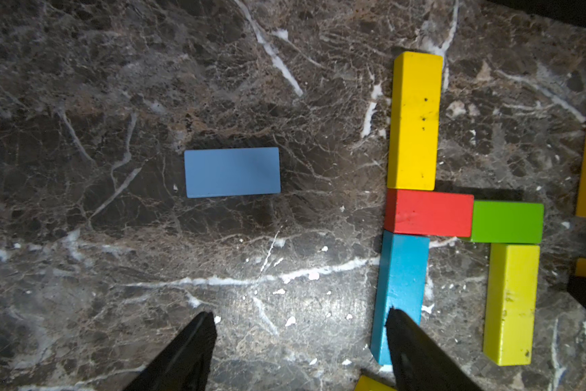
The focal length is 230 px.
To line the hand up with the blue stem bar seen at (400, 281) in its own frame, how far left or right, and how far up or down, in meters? right 0.073 m, then down 0.040 m
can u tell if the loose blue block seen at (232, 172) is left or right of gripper left
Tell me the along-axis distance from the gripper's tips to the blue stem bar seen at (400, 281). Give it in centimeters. 5.6 cm
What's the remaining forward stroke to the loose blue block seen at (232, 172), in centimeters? 7.6 cm
